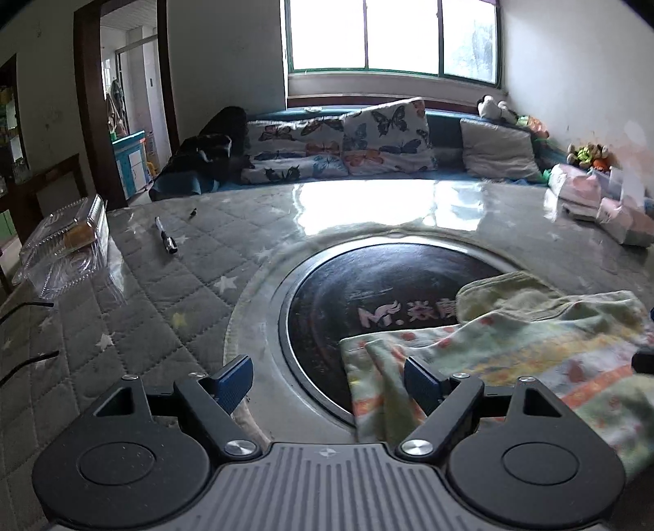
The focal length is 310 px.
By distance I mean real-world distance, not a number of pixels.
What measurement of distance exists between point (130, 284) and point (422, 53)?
9.732ft

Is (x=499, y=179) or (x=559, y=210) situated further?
(x=499, y=179)

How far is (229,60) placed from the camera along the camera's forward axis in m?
1.487

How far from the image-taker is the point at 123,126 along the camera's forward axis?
2.780m

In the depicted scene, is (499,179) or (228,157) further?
(499,179)

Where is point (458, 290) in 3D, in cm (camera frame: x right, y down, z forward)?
(12.1, 0.3, 26.7)

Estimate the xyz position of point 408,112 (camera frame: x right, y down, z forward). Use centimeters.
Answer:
(48.8, -108.1, 161.2)

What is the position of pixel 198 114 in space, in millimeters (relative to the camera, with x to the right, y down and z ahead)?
(-885, -1169, 1678)

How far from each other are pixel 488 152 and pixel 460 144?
0.653ft

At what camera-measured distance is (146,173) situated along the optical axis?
2989 mm

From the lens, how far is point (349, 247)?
1.083 ft

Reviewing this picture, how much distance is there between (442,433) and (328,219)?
0.349 meters

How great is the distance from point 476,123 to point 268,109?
4.605 feet

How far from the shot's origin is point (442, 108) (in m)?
2.026

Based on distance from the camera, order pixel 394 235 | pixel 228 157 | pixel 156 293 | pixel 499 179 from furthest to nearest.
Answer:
pixel 499 179 > pixel 228 157 > pixel 394 235 > pixel 156 293

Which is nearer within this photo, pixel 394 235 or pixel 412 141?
pixel 394 235

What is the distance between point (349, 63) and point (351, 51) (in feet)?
0.400

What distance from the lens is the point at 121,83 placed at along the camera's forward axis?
2520mm

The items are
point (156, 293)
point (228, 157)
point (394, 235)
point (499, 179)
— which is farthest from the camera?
point (499, 179)

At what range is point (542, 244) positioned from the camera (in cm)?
32.8

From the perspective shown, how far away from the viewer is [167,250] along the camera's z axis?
13.09 inches

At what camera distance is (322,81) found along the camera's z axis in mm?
2119

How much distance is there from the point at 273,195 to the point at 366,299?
0.971ft
